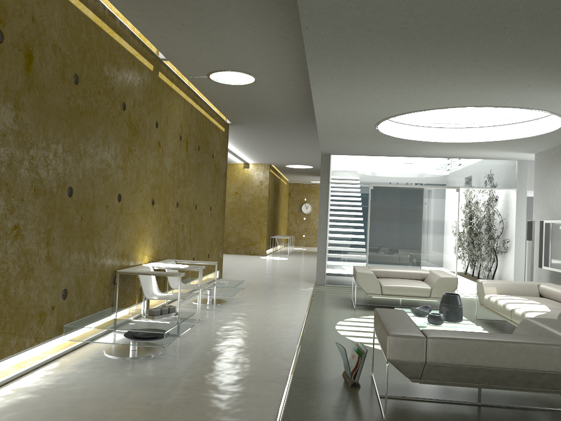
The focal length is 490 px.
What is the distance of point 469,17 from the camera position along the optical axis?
3.27m

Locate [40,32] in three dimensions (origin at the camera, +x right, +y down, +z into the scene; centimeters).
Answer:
(-186, -138, 376)

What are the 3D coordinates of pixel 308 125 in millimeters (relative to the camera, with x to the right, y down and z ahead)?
(582, -1781, 10221)

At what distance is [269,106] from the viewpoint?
28.2ft

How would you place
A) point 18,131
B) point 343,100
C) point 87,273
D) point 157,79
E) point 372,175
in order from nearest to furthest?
point 18,131, point 87,273, point 343,100, point 157,79, point 372,175

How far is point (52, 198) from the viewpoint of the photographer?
4024 mm

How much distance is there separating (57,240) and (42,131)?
0.92 metres

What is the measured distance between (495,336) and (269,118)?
721 centimetres

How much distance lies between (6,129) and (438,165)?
8.21 meters

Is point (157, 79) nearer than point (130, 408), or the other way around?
point (130, 408)

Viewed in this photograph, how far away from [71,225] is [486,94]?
170 inches

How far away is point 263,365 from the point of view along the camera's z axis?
428 cm

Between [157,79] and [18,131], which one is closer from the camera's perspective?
[18,131]

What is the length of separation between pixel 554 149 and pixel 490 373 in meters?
6.24

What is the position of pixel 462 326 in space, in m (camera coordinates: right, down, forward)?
(2.01, 1.28, 5.37)

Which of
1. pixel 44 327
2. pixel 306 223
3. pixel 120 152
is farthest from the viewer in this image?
pixel 306 223

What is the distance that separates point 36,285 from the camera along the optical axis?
3856mm

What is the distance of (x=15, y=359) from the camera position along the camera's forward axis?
368cm

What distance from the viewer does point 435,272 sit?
766cm

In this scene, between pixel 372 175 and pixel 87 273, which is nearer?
pixel 87 273

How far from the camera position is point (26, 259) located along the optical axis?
371cm

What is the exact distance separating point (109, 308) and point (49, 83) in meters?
2.30

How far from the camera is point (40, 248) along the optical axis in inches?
153
